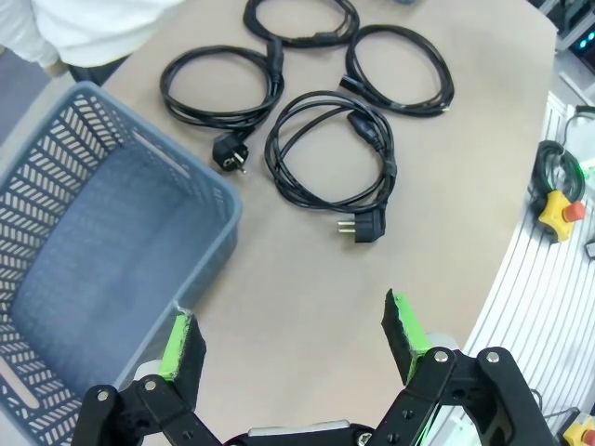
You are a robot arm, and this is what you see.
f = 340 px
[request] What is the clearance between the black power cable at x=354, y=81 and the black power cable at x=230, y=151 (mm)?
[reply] 75
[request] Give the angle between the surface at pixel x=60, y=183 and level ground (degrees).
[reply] 88
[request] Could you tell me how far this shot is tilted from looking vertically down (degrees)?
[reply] 14
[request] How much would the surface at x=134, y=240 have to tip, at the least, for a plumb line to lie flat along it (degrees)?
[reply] 89
